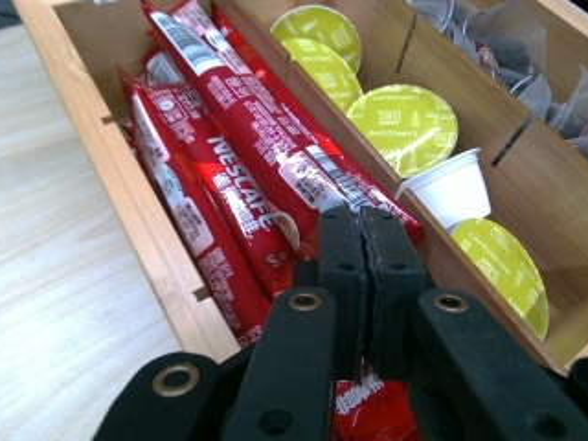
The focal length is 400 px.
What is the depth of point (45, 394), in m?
0.154
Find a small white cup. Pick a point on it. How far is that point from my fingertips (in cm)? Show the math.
Where the fingertips would meet: at (355, 247), depth ≈ 11.4 cm
Small white cup: at (449, 188), depth ≈ 16.0 cm
Ahead = object depth - fingertip depth = 16.0 - 11.4 = 4.6 cm
Right of the fingertips ≈ 4.1 cm
Down from the fingertips ≈ -2.0 cm
Straight-line distance = √(ahead² + right² + down²) = √(4.6² + 4.1² + (-2.0)²) = 6.5 cm
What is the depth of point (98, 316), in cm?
17.1
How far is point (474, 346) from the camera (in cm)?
6.1
